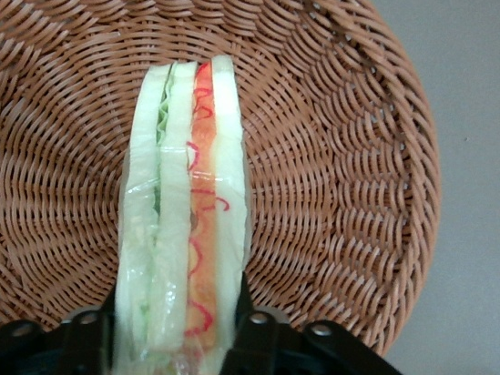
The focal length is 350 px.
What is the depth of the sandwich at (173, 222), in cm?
13.8
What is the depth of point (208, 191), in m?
0.138
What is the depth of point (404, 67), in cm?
16.5
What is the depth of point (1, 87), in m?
0.201
